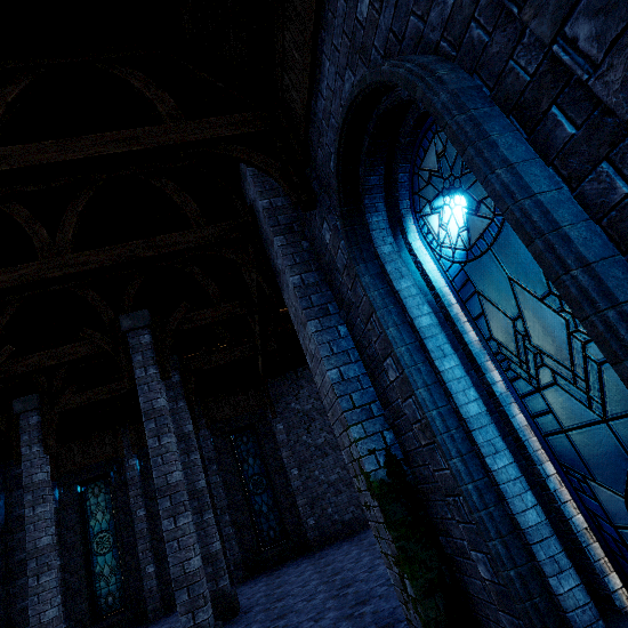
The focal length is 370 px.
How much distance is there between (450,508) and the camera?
11.8 feet

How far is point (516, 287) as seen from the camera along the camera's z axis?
266cm

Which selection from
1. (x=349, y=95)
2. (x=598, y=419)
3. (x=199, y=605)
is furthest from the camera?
(x=199, y=605)

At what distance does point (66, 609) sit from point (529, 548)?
16.3 meters

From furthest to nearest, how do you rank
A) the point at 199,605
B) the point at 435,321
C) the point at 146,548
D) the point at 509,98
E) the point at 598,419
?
the point at 146,548 → the point at 199,605 → the point at 435,321 → the point at 598,419 → the point at 509,98

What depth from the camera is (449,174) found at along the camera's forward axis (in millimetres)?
3033

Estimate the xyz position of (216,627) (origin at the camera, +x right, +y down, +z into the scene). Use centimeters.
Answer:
(-177, 572, 633)

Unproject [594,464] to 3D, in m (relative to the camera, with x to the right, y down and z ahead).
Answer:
(1.86, 1.00, 2.39)

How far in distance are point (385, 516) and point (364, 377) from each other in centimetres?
167

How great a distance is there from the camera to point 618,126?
1.49 metres

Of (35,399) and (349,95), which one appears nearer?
(349,95)

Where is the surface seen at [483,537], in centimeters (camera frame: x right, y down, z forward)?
(126, 166, 263)

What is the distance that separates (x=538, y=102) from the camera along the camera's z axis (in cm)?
178

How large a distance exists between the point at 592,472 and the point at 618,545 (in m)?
0.49

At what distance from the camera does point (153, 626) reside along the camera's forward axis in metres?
11.2

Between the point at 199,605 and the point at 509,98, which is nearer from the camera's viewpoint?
the point at 509,98

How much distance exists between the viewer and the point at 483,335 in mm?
3110

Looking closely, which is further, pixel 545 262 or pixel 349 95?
pixel 349 95

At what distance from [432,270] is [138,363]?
7.21 m

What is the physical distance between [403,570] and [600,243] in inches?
155

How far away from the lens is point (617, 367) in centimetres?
143

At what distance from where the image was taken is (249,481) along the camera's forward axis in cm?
1480

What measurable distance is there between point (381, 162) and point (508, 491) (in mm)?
2904
